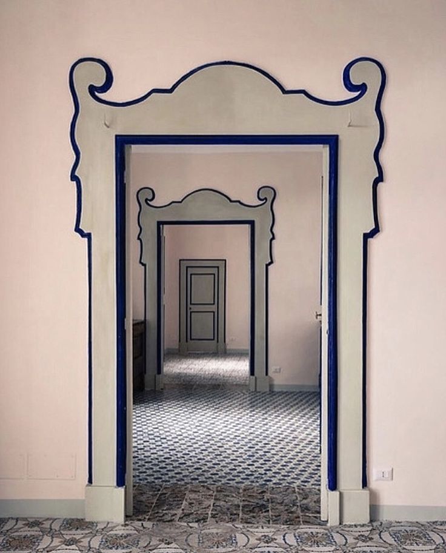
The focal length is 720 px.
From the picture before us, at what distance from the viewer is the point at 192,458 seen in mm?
6059

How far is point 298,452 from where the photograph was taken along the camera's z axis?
6.33 meters

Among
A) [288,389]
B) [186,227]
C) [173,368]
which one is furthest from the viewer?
[186,227]

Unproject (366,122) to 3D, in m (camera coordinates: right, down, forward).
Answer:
(0.87, -0.93, 4.36)

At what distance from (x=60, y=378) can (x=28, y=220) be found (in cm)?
101

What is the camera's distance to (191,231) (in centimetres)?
1480

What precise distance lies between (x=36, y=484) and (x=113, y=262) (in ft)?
4.84

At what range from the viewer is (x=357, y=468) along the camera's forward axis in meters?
4.42

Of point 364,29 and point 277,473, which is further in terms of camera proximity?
point 277,473

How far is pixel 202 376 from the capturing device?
11.1 metres

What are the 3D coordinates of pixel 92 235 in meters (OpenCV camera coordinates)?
(-0.80, -0.25, 4.42)

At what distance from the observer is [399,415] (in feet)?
14.6

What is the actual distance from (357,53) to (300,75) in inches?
14.7

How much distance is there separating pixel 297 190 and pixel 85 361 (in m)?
5.47

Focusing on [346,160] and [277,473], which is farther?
[277,473]

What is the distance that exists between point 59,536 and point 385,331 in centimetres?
230

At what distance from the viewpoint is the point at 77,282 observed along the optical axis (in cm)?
446

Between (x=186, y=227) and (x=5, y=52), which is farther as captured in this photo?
(x=186, y=227)

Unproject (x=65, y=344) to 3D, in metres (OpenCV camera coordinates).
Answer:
(-0.99, 0.42, 4.48)

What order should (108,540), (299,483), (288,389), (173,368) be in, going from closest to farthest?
(108,540)
(299,483)
(288,389)
(173,368)

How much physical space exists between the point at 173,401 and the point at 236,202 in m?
2.66

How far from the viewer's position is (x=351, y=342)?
174 inches

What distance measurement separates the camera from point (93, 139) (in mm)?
4387
